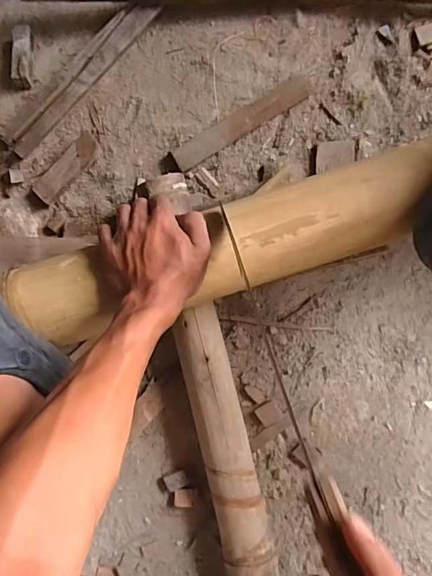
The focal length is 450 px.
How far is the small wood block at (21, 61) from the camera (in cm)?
62.6
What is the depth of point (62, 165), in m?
0.596
